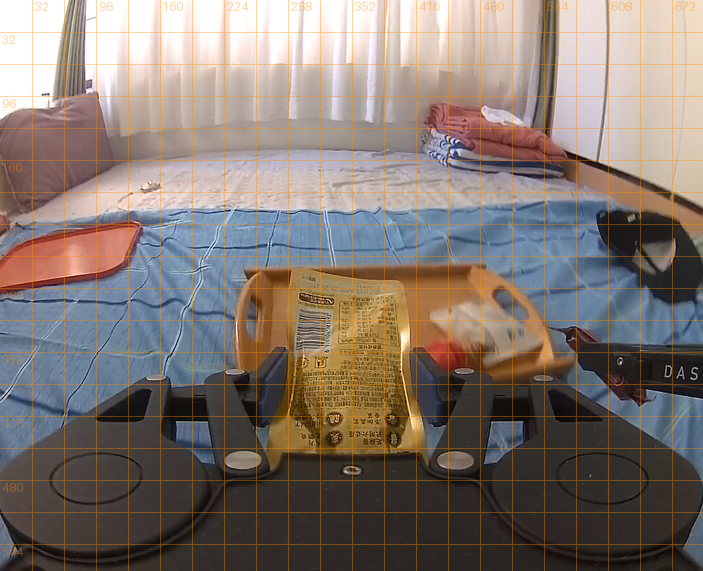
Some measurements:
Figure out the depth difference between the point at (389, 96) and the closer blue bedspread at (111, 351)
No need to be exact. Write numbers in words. One thousand one hundred seventeen millimetres.
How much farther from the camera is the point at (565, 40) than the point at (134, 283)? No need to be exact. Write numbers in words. Six hundred seventy-eight millimetres.
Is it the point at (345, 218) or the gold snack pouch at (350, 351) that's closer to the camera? The gold snack pouch at (350, 351).
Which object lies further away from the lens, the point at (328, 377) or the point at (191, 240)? The point at (191, 240).
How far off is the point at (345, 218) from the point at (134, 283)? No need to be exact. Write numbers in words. Four hundred fifty-four millimetres.
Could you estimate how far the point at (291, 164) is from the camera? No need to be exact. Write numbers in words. One thousand three hundred seven millimetres.
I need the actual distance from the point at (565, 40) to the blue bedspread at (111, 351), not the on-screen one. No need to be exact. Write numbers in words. One thousand nine hundred forty-one millimetres.
